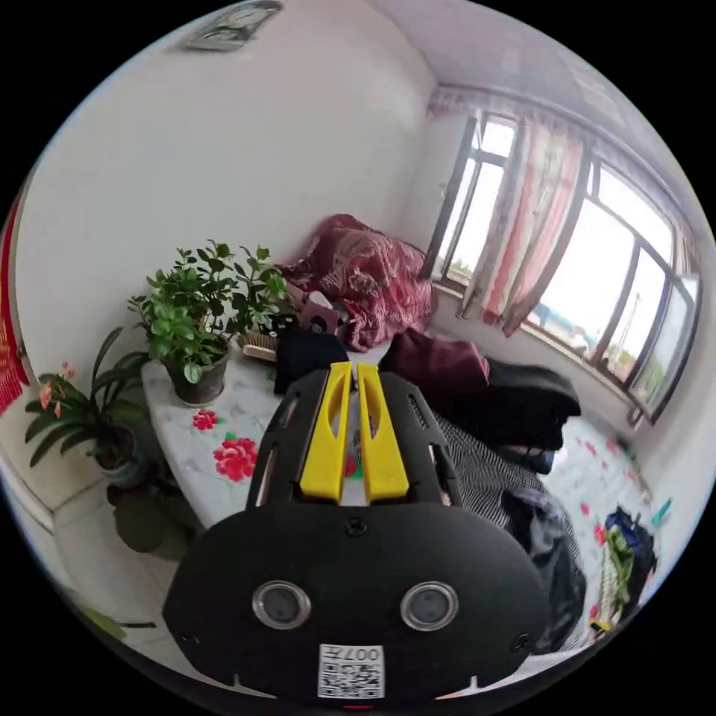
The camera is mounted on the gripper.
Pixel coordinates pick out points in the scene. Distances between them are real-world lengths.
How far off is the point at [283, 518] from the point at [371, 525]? Approx. 24 mm
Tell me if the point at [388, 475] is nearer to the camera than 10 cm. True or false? True
